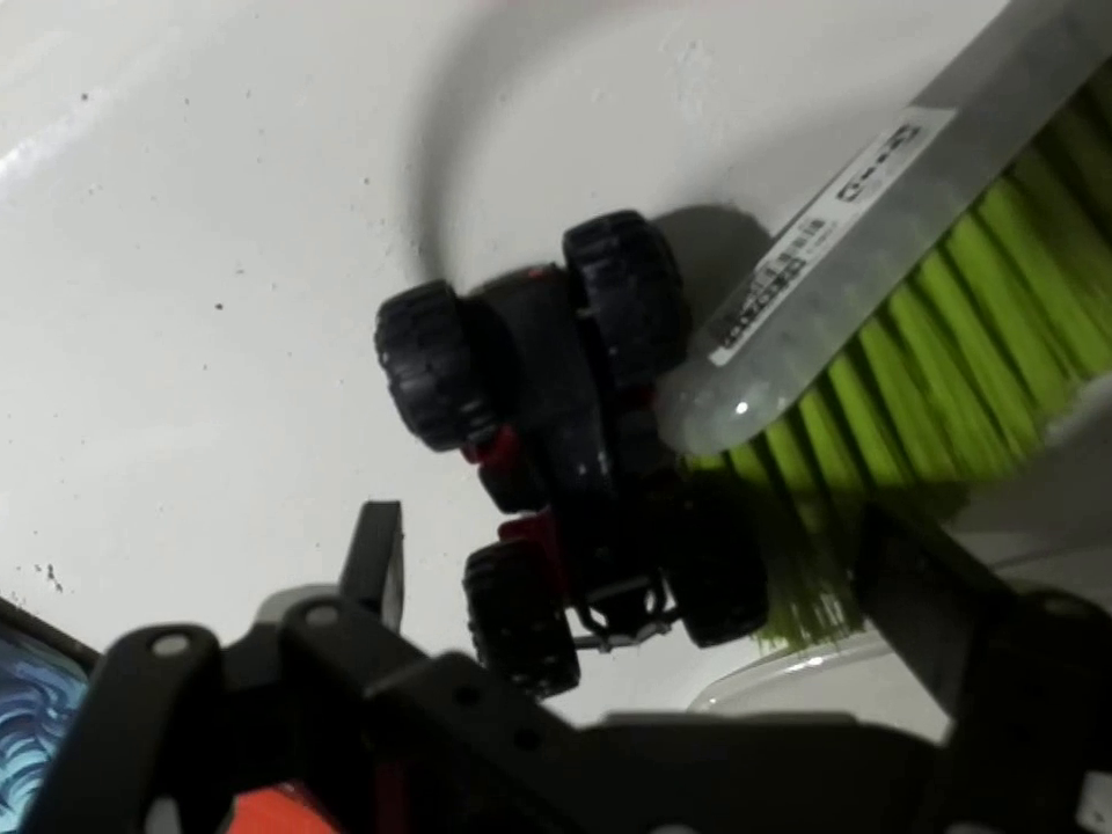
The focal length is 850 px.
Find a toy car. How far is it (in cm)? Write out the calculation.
Position in the image: (524, 363)
Opposite edges: (516, 275), (634, 643)
Size in pixels = sqrt((634 - 516)^2 + (643 - 275)^2) = 386 px
Physical size: about 7.4 cm
Depth = focal length * physical size / size in pixels = 850 * 7.4 / 386 = 16.3 cm
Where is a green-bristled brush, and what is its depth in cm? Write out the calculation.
Position in the image: (1075, 247)
Opposite edges: (926, 253), (1071, 405)
Size in pixels = sqrt((1071 - 926)^2 + (405 - 253)^2) = 210 px
Physical size: about 4.0 cm
Depth = focal length * physical size / size in pixels = 850 * 4.0 / 210 = 16.2 cm
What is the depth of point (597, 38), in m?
0.17
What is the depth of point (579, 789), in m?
0.08
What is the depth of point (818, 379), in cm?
15.7
